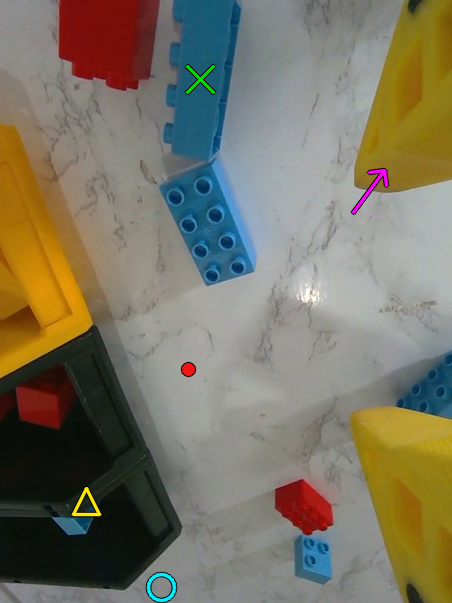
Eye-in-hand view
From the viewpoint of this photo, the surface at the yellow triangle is 26.5 centimeters away.
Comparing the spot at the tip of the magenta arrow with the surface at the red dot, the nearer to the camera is the spot at the tip of the magenta arrow.
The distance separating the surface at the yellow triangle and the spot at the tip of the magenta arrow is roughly 28.8 centimeters.
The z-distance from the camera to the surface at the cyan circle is 49.4 centimeters.
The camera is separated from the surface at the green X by 15.6 centimeters.
